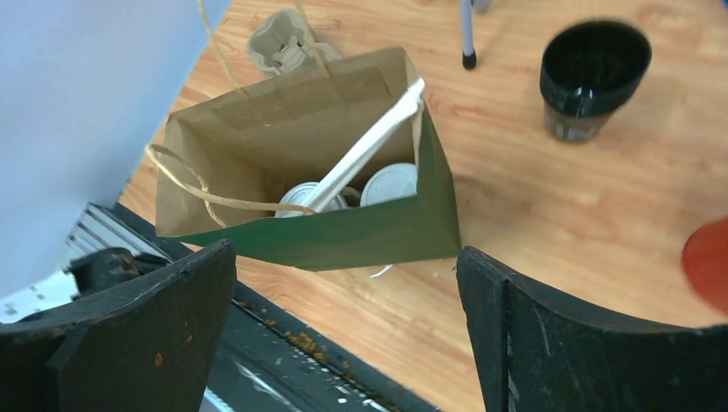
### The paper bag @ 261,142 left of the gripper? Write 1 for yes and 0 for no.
1

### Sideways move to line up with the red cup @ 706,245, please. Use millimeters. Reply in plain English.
The side-to-side move that centers the gripper on the red cup @ 706,245 is 333 mm right.

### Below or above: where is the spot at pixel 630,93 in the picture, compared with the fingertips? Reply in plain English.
The spot at pixel 630,93 appears above the fingertips in the picture.

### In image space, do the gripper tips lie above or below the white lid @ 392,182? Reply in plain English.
The gripper tips appear below the white lid @ 392,182 in the shot.

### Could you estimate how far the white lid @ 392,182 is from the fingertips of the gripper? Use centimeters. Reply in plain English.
The straight-line distance between the gripper tips and the white lid @ 392,182 is 26.0 cm.

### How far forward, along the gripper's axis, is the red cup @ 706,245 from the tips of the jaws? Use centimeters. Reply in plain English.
In the pointing direction, the distance still to close between the jaws and the red cup @ 706,245 is 11.1 cm.

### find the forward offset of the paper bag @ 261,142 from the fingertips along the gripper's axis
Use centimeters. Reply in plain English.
In the gripper's forward direction, the gap from the tips to the paper bag @ 261,142 measures 20.3 cm.

